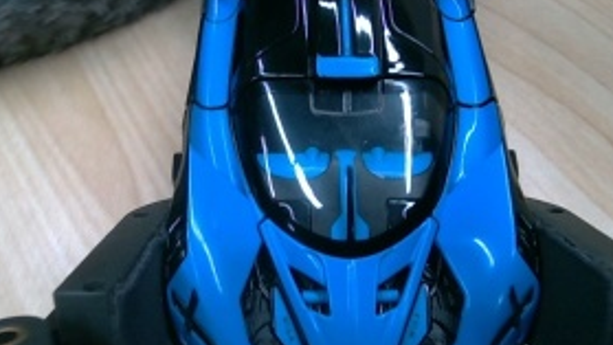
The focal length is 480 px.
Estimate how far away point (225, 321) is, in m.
0.072
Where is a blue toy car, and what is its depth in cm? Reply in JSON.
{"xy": [352, 288], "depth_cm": 7.1}
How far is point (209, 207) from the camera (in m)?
0.076
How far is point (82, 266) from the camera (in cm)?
6.8
